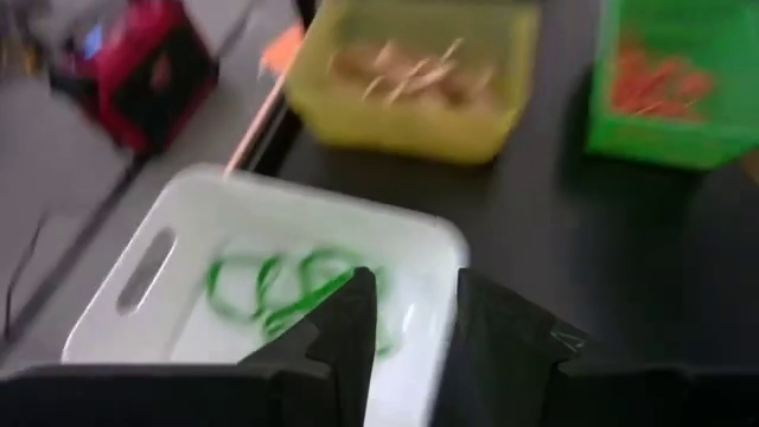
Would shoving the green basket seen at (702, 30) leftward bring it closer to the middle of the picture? yes
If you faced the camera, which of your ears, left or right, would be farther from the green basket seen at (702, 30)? right
